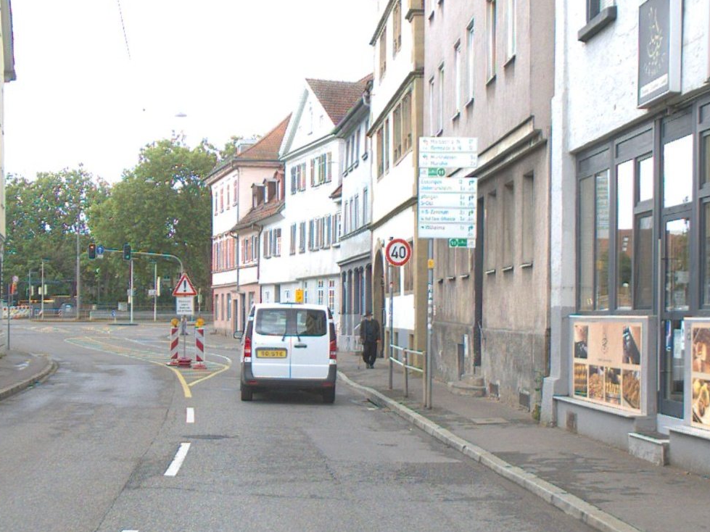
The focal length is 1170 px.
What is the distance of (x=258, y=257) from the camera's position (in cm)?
7260

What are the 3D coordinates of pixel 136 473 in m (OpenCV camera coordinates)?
(-2.24, 2.03, 11.88)

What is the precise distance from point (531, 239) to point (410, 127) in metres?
15.0

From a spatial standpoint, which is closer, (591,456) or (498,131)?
(591,456)

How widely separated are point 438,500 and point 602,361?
519cm

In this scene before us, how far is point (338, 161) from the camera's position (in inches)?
2280

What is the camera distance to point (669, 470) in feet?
39.0

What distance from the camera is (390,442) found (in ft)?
52.3

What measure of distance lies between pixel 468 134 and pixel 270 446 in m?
10.4

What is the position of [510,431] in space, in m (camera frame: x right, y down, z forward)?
(2.15, 2.19, 16.25)

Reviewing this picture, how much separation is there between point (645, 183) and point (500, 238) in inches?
292

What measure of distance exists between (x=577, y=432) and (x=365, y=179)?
32047 mm

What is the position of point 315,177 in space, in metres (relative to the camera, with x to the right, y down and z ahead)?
(-2.06, -4.41, 61.80)

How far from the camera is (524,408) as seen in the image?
19.5 metres

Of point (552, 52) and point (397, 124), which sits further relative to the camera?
point (397, 124)

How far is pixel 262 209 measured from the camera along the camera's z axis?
7447 centimetres

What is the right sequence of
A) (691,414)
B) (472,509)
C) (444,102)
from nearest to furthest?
(472,509)
(691,414)
(444,102)

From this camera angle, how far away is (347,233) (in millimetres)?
52976

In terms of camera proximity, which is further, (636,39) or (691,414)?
(636,39)

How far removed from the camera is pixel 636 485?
426 inches

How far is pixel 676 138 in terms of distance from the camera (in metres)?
13.1

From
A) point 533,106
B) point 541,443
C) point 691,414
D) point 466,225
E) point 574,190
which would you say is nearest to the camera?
point 691,414

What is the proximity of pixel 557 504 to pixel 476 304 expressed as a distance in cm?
1366
